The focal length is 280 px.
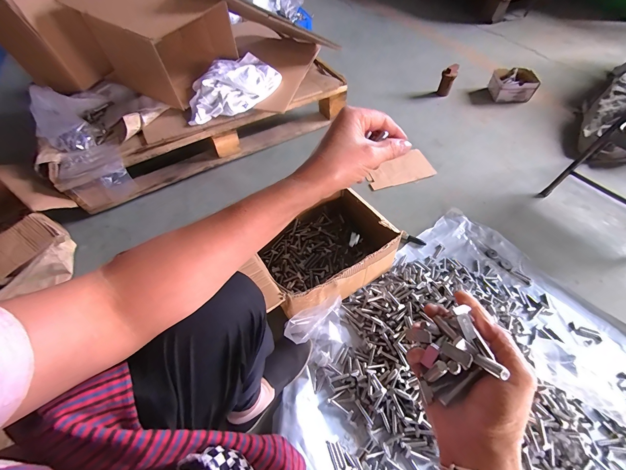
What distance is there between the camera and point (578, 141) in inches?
42.97

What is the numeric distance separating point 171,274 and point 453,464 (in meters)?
0.268

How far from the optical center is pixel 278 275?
770mm

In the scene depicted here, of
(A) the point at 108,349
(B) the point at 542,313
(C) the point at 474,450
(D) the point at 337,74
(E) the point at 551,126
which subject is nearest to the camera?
(C) the point at 474,450

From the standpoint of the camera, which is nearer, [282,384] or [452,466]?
[452,466]

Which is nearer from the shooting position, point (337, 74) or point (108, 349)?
point (108, 349)

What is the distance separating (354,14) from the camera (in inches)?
58.58

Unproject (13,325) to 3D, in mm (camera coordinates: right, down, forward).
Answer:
(-194, 58, 179)

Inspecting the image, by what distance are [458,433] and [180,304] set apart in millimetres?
250

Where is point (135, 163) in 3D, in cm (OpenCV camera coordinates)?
(-59.1, -24.0, 92.4)

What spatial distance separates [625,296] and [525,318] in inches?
12.10

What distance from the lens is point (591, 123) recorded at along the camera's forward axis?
1064 mm

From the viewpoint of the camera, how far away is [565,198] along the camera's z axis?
37.54 inches

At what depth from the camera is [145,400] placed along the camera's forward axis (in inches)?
10.39

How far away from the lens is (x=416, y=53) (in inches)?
57.88

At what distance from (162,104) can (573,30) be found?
2339 mm

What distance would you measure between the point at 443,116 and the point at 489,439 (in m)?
1.324

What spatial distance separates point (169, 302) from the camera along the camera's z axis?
24.5 cm

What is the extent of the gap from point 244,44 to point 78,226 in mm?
1039

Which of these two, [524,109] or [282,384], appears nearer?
[282,384]

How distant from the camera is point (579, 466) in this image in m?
0.550

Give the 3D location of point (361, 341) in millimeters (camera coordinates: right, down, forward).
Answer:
(124, 273, 709)

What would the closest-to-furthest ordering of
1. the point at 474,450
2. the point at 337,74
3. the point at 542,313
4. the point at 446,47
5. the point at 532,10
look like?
the point at 474,450 < the point at 542,313 < the point at 337,74 < the point at 446,47 < the point at 532,10
